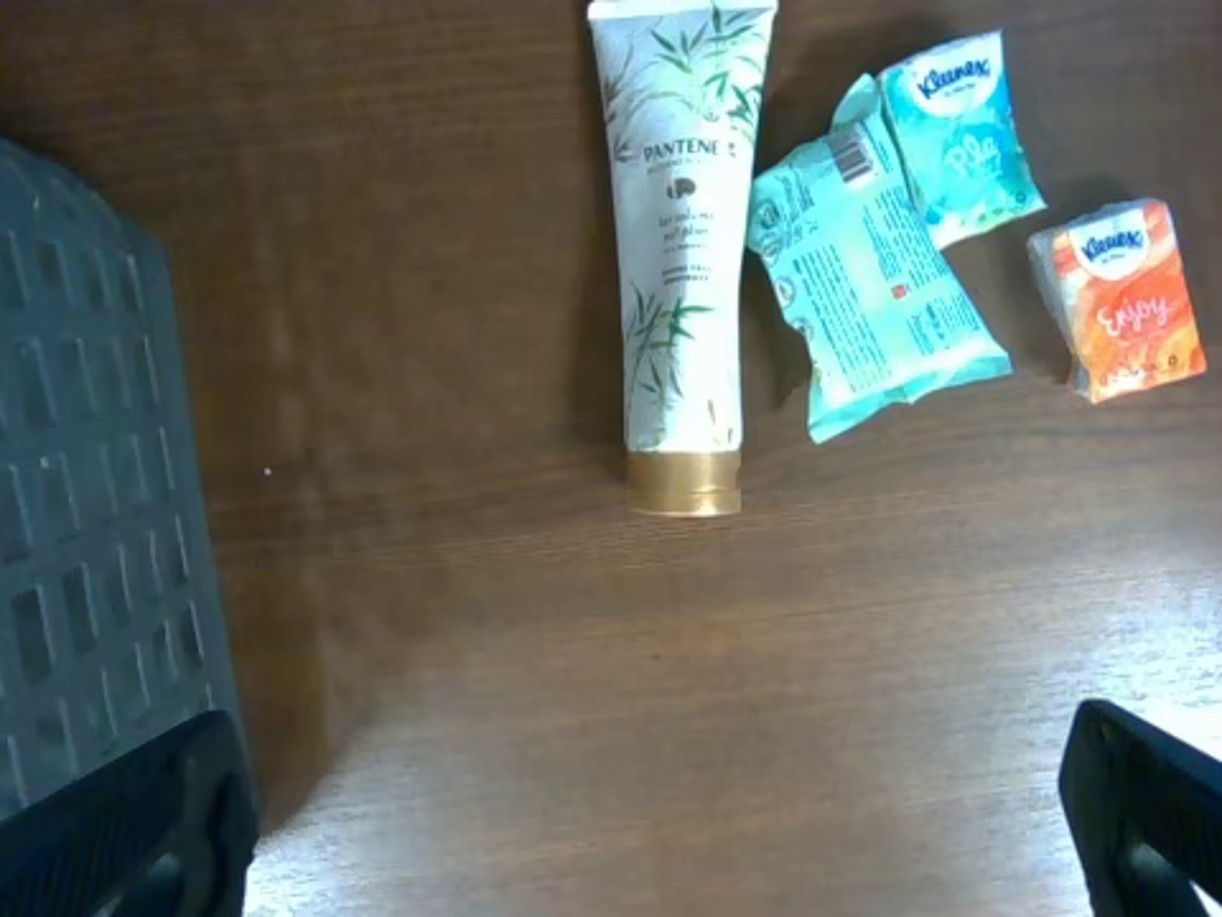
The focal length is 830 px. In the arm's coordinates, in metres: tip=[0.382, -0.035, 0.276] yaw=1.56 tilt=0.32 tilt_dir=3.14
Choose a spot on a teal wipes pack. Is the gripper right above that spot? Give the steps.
Teal wipes pack: at (877, 306)
Spot straight below the gripper: (661, 465)
Error right in the image ≈ 0.085 m
Error up in the image ≈ 0.063 m
Image right, in the arm's axes = (cos(yaw), sin(yaw)) = (cos(1.56), sin(1.56)) = (0.011, 1.000)
Image up, in the arm's axes = (-sin(yaw), cos(yaw)) = (-1.000, 0.011)
Move = error right × image right + error up × image up = 0.085 × (0.011, 1.000) + 0.063 × (-1.000, 0.011) = (-0.062, 0.086) m
Target = tip + move = (0.382, -0.035) + (-0.062, 0.086) = (0.320, 0.051) m
Length of the move = √((-0.062)² + 0.086²) = 0.106 m
Lined up (within 0.02 m)? 0.106 ≥ 0.02, so no
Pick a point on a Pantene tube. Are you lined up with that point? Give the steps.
Pantene tube: at (678, 47)
Spot straight below the gripper: (661, 465)
Error right in the image ≈ 0.006 m
Error up in the image ≈ 0.165 m
Image right, in the arm's axes = (cos(yaw), sin(yaw)) = (cos(1.56), sin(1.56)) = (0.011, 1.000)
Image up, in the arm's axes = (-sin(yaw), cos(yaw)) = (-1.000, 0.011)
Move = error right × image right + error up × image up = 0.006 × (0.011, 1.000) + 0.165 × (-1.000, 0.011) = (-0.165, 0.008) m
Target = tip + move = (0.382, -0.035) + (-0.165, 0.008) = (0.217, -0.027) m
Length of the move = √((-0.165)² + 0.008²) = 0.165 m
Lined up (within 0.02 m)? 0.165 ≥ 0.02, so no
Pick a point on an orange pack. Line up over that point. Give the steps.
Orange pack: at (1108, 268)
Spot straight below the gripper: (661, 465)
Error right in the image ≈ 0.183 m
Error up in the image ≈ 0.080 m
Image right, in the arm's axes = (cos(yaw), sin(yaw)) = (cos(1.56), sin(1.56)) = (0.011, 1.000)
Image up, in the arm's axes = (-sin(yaw), cos(yaw)) = (-1.000, 0.011)
Move = error right × image right + error up × image up = 0.183 × (0.011, 1.000) + 0.080 × (-1.000, 0.011) = (-0.078, 0.184) m
Target = tip + move = (0.382, -0.035) + (-0.078, 0.184) = (0.304, 0.149) m
Length of the move = √((-0.078)² + 0.184²) = 0.200 m
Lined up before moving (within 0.02 m)? 0.200 ≥ 0.02, so no
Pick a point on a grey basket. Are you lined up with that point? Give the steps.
Grey basket: at (34, 620)
Spot straight below the gripper: (661, 465)
Error right in the image ≈ -0.185 m
Error up in the image ≈ -0.035 m
Image right, in the arm's axes = (cos(yaw), sin(yaw)) = (cos(1.56), sin(1.56)) = (0.011, 1.000)
Image up, in the arm's axes = (-sin(yaw), cos(yaw)) = (-1.000, 0.011)
Move = error right × image right + error up × image up = -0.185 × (0.011, 1.000) + (-0.035) × (-1.000, 0.011) = (0.033, -0.185) m
Target = tip + move = (0.382, -0.035) + (0.033, -0.185) = (0.415, -0.220) m
Length of the move = √(0.033² + (-0.185)²) = 0.188 m
Lined up (within 0.02 m)? 0.188 ≥ 0.02, so no
